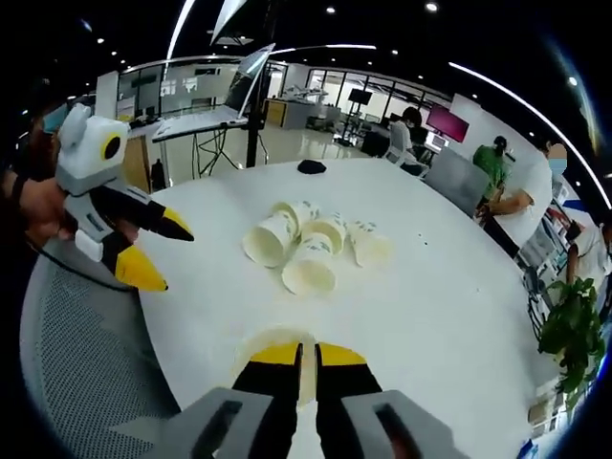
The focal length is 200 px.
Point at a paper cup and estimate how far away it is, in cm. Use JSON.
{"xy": [309, 274], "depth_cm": 27.3}
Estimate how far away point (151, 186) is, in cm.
149.8
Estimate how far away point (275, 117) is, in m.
4.058
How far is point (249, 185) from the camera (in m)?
0.497
